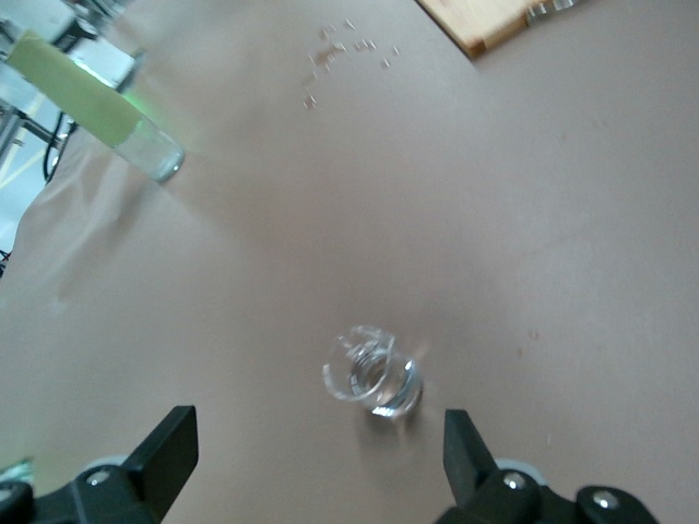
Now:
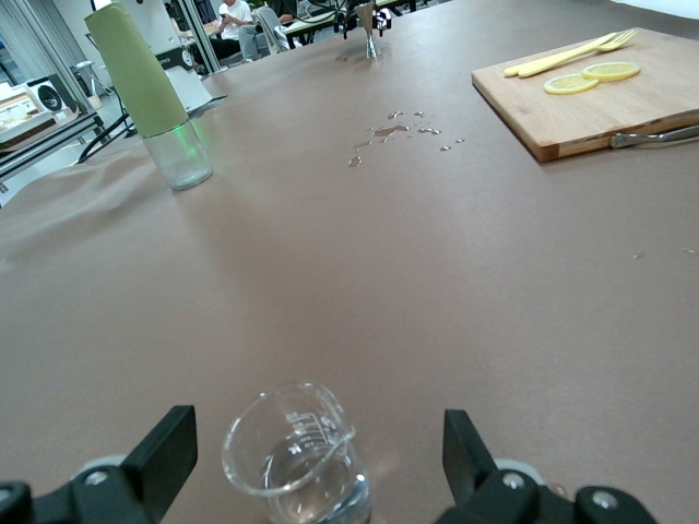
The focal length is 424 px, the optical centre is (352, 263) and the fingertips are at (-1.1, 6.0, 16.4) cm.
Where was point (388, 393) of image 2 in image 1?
[408, 306]
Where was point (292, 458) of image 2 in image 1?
[362, 369]
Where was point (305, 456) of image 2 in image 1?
[370, 365]
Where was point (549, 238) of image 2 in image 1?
[495, 141]
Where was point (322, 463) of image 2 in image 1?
[387, 365]
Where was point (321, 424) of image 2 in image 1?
[368, 346]
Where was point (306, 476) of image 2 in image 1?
[382, 377]
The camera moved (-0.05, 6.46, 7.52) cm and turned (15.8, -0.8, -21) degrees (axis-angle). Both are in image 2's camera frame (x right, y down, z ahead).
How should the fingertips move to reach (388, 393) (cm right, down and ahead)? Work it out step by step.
Match in image 1: (408, 306)
Lens distortion: small
Corrected for the turn = (408, 306) rotated by (-15.8, 0.8, 21) degrees = (375, 449)
Disparity in y = 449 − 393 = 56 px
Pixels from centre = 449 − 263 = 186 px
Depth = (focal length × move down − pixels from centre × move ahead) / disparity = (424 × 6.46 − 186 × 7.52) / 56 = (2739.04 − 1398.72) / 56 = 1340.32 / 56 = 23.9 cm
Right of the camera = (x − centre x) × depth / focal length = (388 − 352) × 23.9 / 424 = 2.0 cm
Down from the camera = (y − centre y) × depth / focal length = (393 − 263) × 23.9 / 424 = 7.3 cm
From the fingertips = (right, down, depth) − fingertips = (2.0, 7.3, 23.9) − (-1.1, 6.0, 16.4) = (3.1, 1.3, 7.5) cm
Between the fingers? no
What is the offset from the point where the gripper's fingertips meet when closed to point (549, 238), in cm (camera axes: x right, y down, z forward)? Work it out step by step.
Match in image 1: (495, 141)
Lens distortion: small
Corrected for the turn = (495, 141) rotated by (-15.8, 0.8, 21) degrees = (511, 317)
Disparity in y = 317 − 238 = 79 px
Pixels from centre = 317 − 263 = 54 px
Depth = (focal length × move down − pixels from centre × move ahead) / disparity = (424 × 6.46 − 54 × 7.52) / 79 = (2739.04 − 406.08) / 79 = 2332.96 / 79 = 29.5 cm
Right of the camera ≈ 13.9 cm
Down from the camera ≈ -1.8 cm
From the fingertips = (right, down, depth) − fingertips = (13.9, -1.8, 29.5) − (-1.1, 6.0, 16.4) = (15.0, -7.8, 13.1) cm
Between the fingers? no
